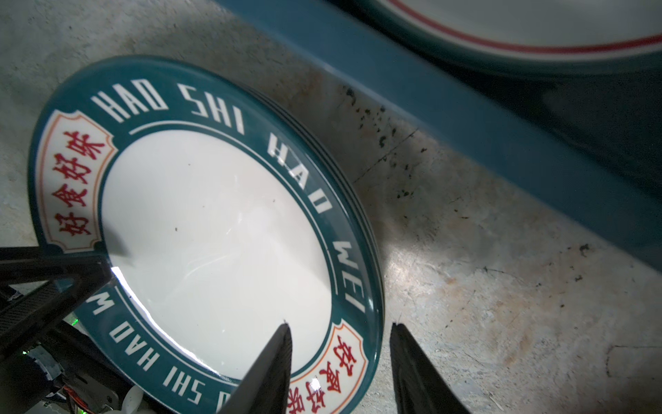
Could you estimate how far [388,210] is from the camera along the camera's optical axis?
0.119m

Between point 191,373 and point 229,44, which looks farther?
point 191,373

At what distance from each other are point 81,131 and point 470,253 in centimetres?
19.5

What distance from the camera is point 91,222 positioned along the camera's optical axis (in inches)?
5.40

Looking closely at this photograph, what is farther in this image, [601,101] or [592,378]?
[592,378]

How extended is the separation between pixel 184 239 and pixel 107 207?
0.050 metres

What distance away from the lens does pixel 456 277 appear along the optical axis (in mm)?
120

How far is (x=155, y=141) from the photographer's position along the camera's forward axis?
113 millimetres

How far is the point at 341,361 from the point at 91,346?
27.5cm

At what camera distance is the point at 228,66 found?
11.6cm

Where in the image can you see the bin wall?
(447,118)

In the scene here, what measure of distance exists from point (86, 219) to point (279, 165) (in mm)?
133

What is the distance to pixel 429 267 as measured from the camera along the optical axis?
123mm

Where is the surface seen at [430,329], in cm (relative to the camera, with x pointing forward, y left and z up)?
(13.3, -5.2, -6.7)

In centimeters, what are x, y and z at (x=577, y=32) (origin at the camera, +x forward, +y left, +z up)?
(6.2, -6.3, 4.3)

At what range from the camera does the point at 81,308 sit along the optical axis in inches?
5.83

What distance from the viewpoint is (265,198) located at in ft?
0.363

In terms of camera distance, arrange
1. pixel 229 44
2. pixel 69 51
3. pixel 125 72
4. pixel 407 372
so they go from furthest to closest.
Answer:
pixel 69 51 → pixel 229 44 → pixel 125 72 → pixel 407 372
